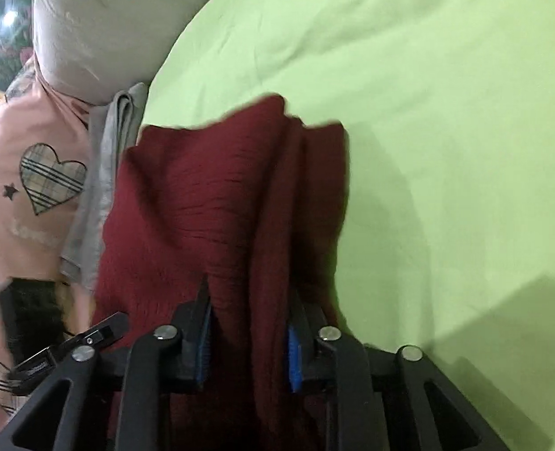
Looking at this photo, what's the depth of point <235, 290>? 9.9 cm
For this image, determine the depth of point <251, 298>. 10.0 cm
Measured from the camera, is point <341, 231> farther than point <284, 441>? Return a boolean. true
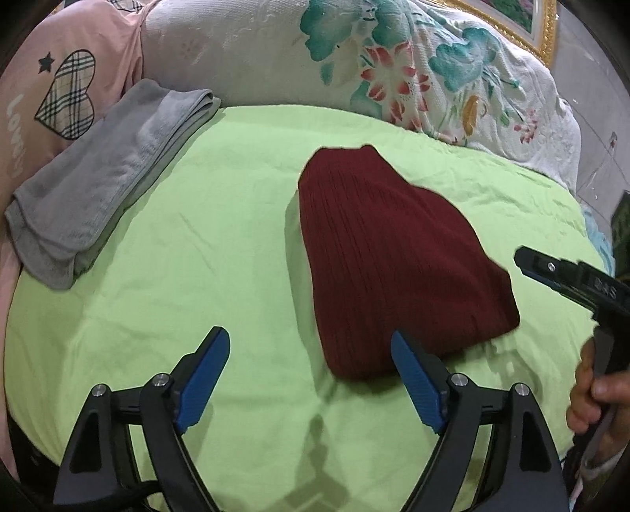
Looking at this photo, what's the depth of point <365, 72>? 38.9 cm
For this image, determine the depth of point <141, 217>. 28.3 cm
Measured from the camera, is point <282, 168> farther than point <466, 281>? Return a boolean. true
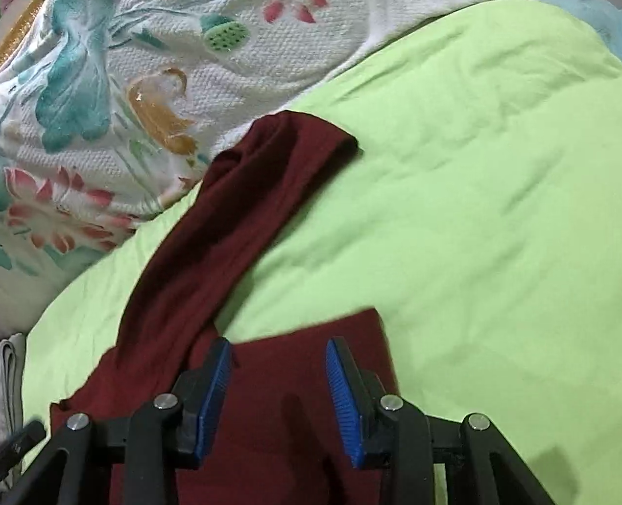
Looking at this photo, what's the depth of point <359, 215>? 22.6 cm
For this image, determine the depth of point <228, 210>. 25.8 cm
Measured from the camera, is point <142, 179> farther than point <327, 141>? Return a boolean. true
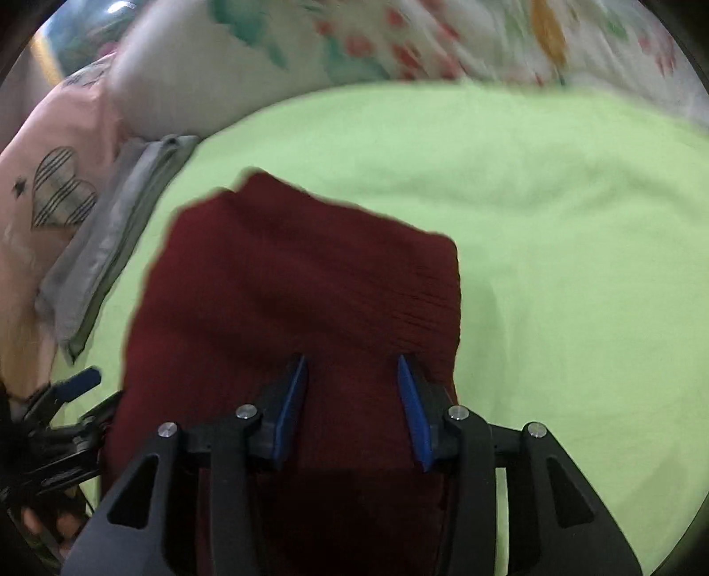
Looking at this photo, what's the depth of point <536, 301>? 13.4 cm
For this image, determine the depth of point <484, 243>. 16.6 cm
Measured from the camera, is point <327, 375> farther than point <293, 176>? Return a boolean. false
